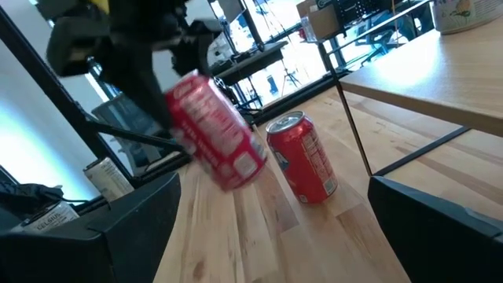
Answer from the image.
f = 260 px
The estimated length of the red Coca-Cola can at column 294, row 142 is 129 millimetres.
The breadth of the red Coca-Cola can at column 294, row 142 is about 60 millimetres.
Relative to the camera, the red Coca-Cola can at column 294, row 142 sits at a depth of 319 millimetres.
